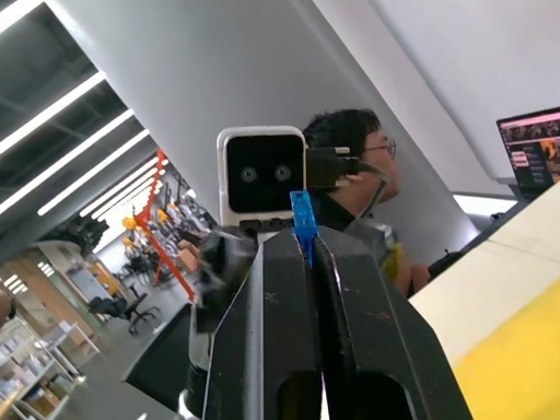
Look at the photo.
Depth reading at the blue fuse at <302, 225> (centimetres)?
9.4 cm
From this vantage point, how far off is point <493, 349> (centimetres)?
45.7 cm
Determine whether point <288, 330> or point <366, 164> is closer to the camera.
point <288, 330>
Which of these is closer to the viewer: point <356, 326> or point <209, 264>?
point <356, 326>
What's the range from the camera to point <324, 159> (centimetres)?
24.0 cm
